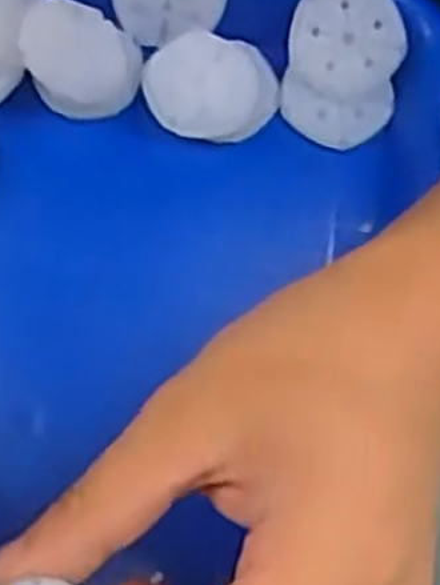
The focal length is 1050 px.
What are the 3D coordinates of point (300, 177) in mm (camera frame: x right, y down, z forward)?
(28, -40, 374)

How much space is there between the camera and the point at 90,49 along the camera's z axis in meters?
0.352

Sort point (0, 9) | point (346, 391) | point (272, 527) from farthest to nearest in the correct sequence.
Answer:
point (0, 9) > point (346, 391) > point (272, 527)

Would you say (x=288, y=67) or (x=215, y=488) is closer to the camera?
(x=215, y=488)

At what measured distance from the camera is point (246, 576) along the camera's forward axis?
21.5 centimetres

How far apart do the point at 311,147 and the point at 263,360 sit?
140 millimetres

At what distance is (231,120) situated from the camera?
35.7cm

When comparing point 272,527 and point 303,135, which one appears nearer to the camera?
point 272,527

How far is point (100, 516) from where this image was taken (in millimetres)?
240

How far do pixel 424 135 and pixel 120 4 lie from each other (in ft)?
0.368

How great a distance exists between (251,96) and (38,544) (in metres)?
0.183

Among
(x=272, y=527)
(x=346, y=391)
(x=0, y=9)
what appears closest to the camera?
(x=272, y=527)

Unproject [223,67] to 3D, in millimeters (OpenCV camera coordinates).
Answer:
(1, -77, 361)

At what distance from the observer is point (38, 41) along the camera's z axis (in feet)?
1.135

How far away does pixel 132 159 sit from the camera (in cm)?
38.1

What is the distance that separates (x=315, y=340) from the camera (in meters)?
0.253

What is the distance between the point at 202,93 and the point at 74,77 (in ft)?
0.142

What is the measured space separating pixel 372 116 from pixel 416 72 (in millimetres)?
20

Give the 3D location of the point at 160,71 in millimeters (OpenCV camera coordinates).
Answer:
(-20, -76, 359)

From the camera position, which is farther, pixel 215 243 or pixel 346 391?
pixel 215 243

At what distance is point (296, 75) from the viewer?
36.5 cm

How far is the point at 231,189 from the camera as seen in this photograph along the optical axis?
1.238ft

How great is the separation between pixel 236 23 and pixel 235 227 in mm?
71
